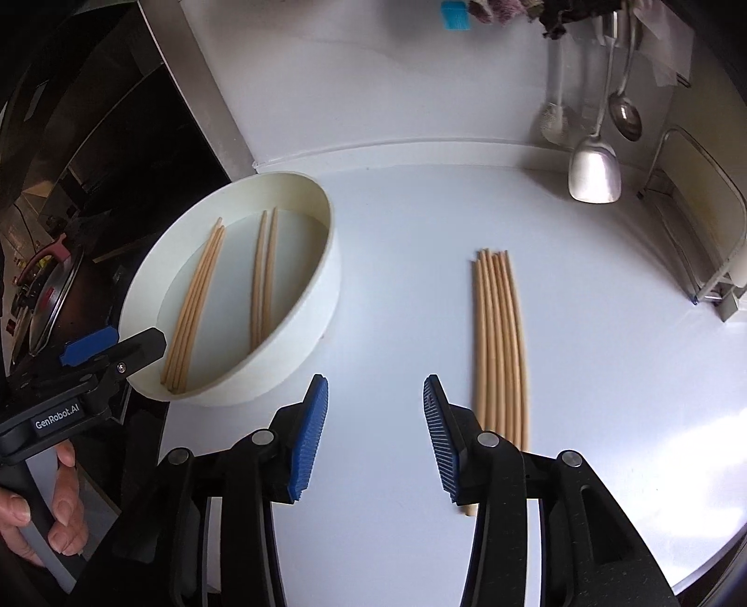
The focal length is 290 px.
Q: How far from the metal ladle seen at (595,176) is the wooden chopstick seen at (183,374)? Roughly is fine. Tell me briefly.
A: 55 centimeters or so.
